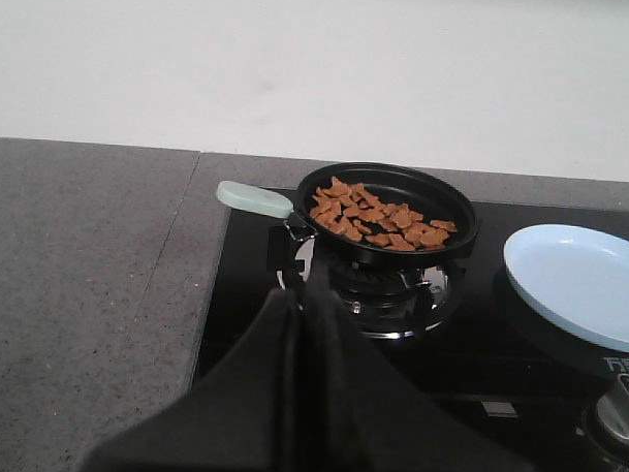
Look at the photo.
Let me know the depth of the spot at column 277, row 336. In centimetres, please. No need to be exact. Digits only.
10
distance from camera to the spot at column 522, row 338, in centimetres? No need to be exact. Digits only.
46
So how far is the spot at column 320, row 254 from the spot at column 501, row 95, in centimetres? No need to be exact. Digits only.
40
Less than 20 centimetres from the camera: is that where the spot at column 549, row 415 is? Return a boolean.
false
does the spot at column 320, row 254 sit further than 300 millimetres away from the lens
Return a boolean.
true
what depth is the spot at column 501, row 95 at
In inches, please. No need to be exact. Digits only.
27
